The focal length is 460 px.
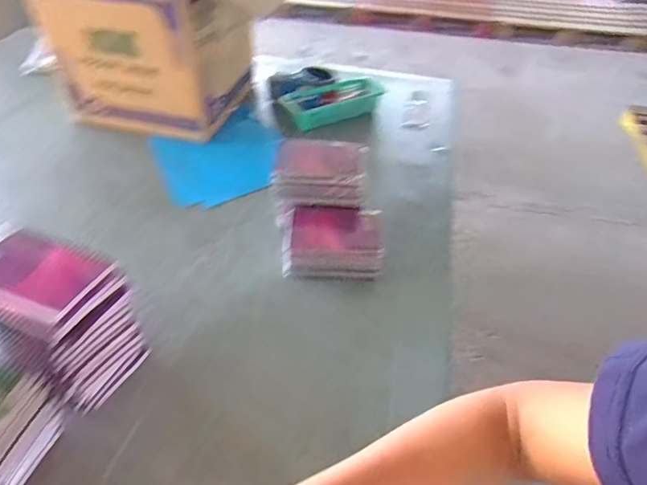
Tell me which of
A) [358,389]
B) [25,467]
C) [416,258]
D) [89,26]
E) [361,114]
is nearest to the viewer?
[25,467]

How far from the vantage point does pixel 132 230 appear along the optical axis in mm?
728

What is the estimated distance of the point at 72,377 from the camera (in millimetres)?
488

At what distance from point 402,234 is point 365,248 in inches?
3.87

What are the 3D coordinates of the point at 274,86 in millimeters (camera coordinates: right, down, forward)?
(-107, -343, 1007)

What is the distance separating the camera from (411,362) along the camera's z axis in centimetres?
57.7

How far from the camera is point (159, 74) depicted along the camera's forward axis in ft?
2.751

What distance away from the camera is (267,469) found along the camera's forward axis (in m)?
0.473

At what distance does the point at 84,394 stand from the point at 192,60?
584 mm

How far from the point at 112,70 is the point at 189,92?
14.2cm

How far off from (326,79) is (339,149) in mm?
375

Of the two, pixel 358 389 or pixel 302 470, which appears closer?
pixel 302 470

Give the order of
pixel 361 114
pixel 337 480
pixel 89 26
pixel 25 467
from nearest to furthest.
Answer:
pixel 337 480 → pixel 25 467 → pixel 89 26 → pixel 361 114

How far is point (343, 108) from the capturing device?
985 millimetres

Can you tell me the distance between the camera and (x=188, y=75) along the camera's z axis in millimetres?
844

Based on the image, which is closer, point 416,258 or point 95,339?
point 95,339

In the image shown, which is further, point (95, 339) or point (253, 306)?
point (253, 306)

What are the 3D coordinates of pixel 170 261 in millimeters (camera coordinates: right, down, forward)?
(-221, 28, 670)

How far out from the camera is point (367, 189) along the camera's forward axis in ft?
2.306

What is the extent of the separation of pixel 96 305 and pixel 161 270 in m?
0.203

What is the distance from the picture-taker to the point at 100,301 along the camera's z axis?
1.545 ft

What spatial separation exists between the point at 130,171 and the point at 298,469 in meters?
0.599

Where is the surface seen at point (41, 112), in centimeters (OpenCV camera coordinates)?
(-59.1, -27.4, 97.3)
